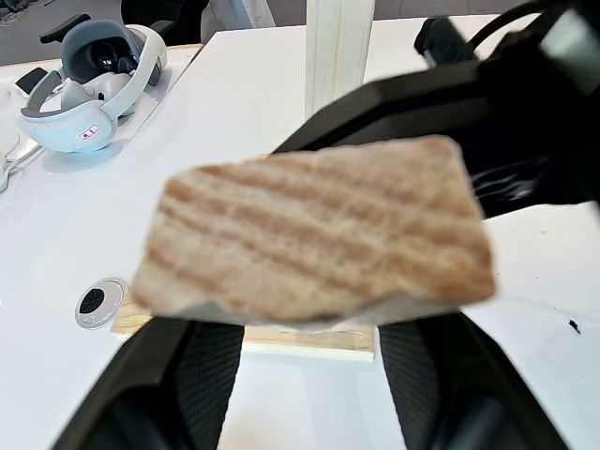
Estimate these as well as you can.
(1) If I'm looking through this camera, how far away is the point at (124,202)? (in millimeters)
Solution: 341 mm
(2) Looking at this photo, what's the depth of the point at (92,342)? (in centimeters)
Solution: 25.4 cm
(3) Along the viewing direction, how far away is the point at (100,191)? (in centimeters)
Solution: 35.5 cm
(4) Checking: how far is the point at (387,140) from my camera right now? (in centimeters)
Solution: 7.4 cm
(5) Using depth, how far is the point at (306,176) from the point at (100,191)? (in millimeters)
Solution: 394 mm
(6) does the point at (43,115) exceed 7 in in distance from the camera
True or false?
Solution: true
